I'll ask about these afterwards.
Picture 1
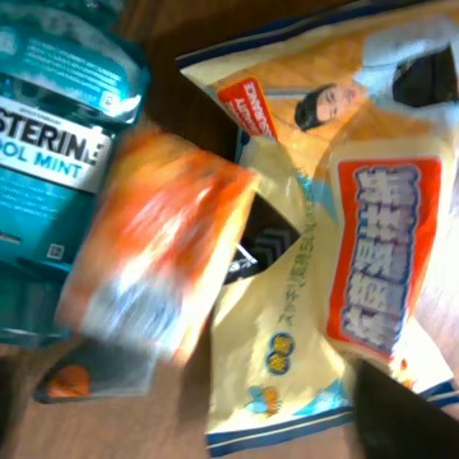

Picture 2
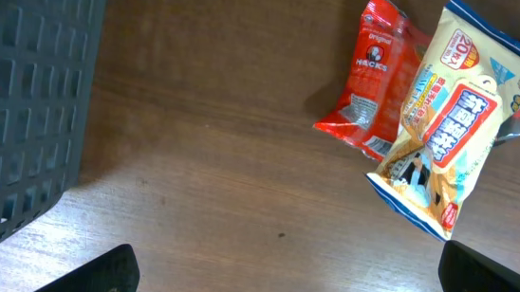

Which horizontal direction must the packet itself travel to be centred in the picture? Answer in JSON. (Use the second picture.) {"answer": "left"}
